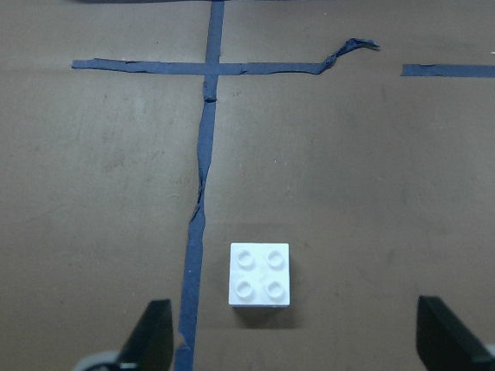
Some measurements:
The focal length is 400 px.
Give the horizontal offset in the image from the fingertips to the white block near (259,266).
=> Left by 14 mm.
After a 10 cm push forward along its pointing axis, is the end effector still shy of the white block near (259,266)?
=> No.
